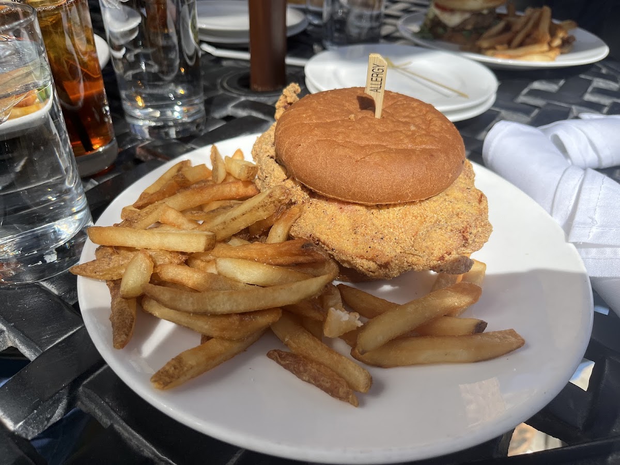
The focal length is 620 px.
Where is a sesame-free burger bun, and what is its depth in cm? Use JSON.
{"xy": [369, 146], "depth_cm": 35.5}
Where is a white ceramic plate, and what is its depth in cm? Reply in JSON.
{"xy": [574, 57], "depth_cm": 64.7}
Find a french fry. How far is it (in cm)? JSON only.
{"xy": [237, 297], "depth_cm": 29.6}
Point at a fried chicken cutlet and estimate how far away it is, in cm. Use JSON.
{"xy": [384, 223], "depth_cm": 35.1}
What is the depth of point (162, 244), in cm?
32.9
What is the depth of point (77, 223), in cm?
39.0
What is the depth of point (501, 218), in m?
0.40
